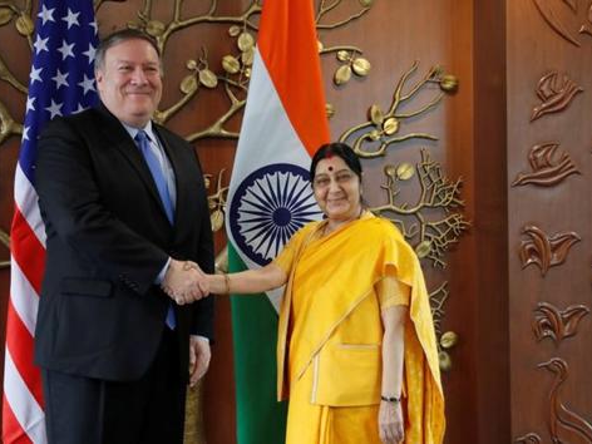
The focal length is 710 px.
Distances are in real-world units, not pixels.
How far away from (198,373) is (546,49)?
1.71 meters

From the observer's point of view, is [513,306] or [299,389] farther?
[513,306]

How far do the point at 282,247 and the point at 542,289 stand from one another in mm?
1007

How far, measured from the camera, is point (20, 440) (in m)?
2.12

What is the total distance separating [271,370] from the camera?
235 cm

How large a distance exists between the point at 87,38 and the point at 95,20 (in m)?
0.22

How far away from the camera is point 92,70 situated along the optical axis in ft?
7.47

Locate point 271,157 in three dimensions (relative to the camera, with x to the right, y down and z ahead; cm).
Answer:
(-8, -21, 235)

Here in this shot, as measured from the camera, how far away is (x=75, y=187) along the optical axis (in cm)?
162

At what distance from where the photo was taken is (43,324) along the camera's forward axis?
1.67 meters

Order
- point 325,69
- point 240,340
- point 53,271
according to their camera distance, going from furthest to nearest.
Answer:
point 325,69 > point 240,340 > point 53,271

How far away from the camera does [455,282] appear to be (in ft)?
9.51

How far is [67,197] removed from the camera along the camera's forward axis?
1.62 m

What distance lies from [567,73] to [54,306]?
6.47ft

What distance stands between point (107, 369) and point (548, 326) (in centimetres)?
169

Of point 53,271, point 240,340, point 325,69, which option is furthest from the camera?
point 325,69

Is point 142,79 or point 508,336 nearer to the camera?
point 142,79

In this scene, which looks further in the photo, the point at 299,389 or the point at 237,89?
the point at 237,89

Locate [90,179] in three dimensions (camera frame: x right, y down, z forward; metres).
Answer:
(-0.47, -0.10, 1.64)

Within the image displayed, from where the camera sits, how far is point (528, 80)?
2613mm

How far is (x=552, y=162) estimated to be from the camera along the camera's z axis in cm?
262

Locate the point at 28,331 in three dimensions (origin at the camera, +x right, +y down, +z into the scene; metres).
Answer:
(-0.81, 0.33, 2.14)

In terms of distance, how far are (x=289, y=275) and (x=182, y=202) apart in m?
0.43
